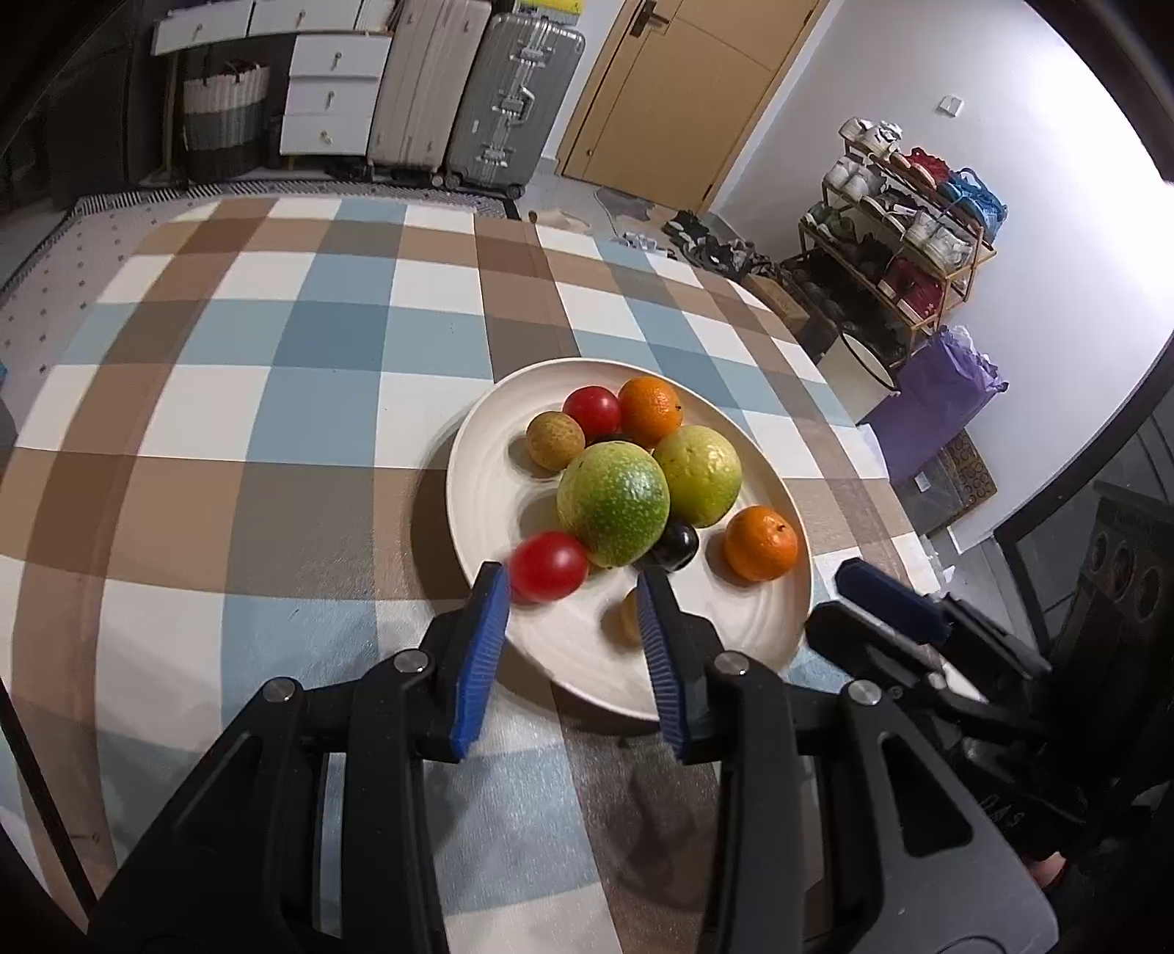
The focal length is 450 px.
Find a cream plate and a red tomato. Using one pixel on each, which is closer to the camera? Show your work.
Cream plate: pixel (470, 470), depth: about 19.5 cm
Red tomato: pixel (547, 577), depth: about 16.5 cm
Comparison: 16.5 < 19.5
Closer: red tomato
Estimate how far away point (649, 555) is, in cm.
21.1
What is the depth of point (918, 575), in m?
0.31
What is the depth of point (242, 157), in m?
1.02
